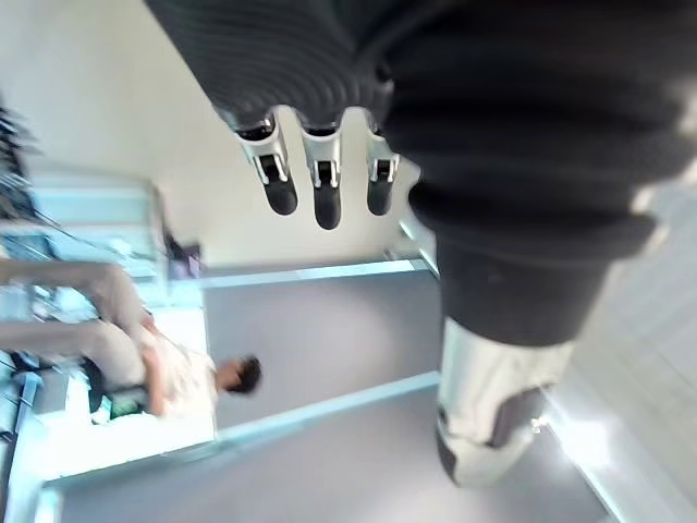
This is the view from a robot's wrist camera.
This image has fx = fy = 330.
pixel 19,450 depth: 1.50 m.
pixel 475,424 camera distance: 0.11 m.
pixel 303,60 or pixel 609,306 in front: Pixel 303,60.
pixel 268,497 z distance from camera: 1.73 m.
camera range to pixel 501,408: 0.10 m.
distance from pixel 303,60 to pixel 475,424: 0.11 m.
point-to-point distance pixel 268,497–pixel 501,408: 2.06 m.
